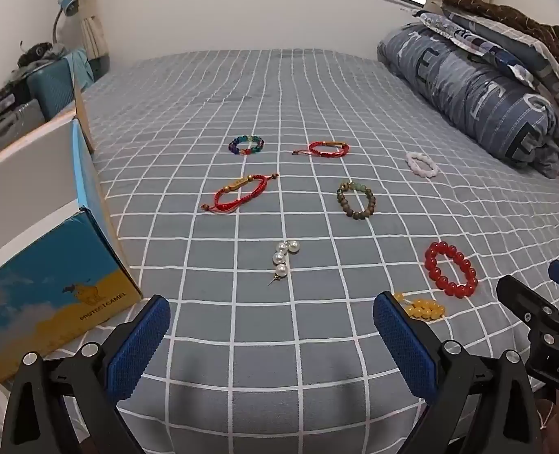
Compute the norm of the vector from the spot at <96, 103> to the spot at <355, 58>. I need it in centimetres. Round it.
About 114 centimetres, straight-line.
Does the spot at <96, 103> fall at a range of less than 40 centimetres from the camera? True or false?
false
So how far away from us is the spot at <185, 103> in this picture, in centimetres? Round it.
The depth is 59 centimetres.
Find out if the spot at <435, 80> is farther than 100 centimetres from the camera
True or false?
false
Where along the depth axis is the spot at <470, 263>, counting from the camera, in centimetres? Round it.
Around 24 centimetres.
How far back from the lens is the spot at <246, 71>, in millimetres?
The depth is 814 millimetres.
